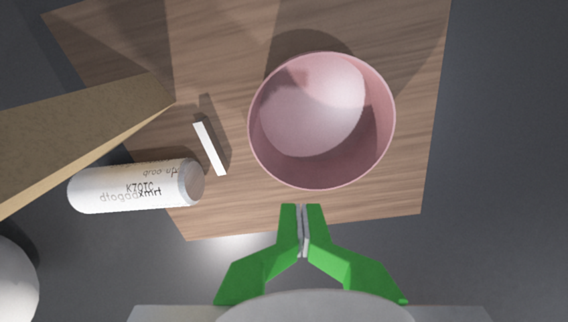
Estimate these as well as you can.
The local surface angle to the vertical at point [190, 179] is 0°.
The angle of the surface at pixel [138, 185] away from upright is 55°.
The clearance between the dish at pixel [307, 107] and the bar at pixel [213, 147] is 2.0 inches.
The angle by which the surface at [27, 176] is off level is 90°.
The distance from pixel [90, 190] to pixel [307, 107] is 9.5 inches.
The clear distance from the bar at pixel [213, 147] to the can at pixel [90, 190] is 0.8 inches.
